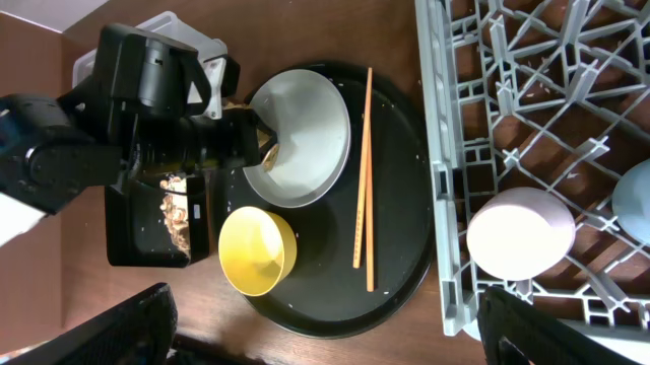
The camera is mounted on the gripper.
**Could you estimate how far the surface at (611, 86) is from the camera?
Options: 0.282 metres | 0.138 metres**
0.282 metres

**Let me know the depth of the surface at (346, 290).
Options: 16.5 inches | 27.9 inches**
16.5 inches

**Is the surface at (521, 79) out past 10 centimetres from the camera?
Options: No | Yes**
Yes

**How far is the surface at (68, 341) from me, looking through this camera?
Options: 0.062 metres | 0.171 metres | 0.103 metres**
0.062 metres

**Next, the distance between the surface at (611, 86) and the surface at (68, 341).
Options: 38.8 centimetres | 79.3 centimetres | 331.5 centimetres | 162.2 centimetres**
38.8 centimetres

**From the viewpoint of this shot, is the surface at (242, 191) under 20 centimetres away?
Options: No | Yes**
No

